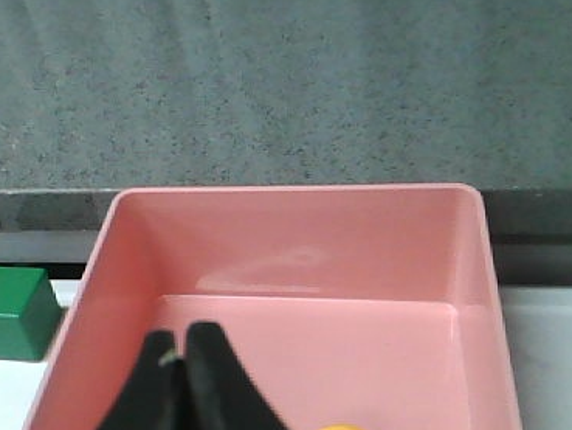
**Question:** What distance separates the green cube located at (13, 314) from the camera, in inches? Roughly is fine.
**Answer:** 20

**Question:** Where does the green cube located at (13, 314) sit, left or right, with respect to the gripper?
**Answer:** left

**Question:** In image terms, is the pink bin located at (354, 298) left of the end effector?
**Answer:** No

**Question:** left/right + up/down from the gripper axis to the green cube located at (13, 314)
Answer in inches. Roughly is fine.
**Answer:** 5 left; 8 down

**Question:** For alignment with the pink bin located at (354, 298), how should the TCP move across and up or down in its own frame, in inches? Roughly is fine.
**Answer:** 5 right; 8 down

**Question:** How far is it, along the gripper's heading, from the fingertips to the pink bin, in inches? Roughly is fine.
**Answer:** 14

